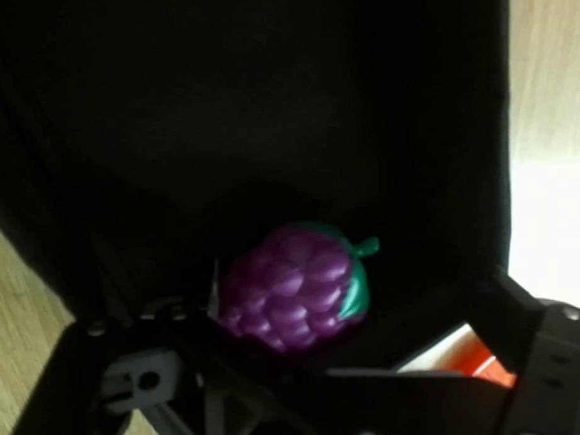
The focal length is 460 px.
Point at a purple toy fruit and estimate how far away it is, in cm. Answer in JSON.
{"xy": [294, 290], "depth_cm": 17.1}
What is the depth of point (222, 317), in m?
0.170
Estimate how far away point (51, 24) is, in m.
0.139
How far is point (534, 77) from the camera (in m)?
0.226
